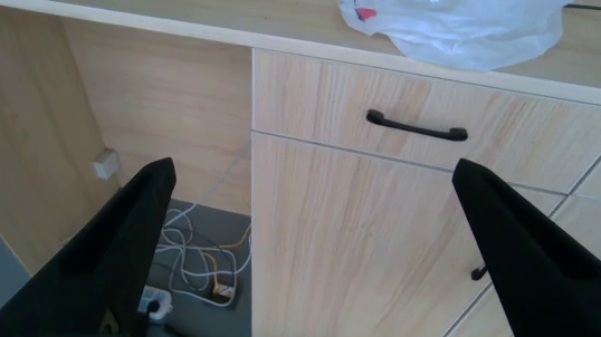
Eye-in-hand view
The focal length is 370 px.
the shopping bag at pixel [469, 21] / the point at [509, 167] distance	210 mm
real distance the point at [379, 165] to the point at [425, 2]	232 mm
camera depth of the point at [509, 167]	484 mm
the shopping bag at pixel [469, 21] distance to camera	374 mm
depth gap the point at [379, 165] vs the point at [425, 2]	178 mm
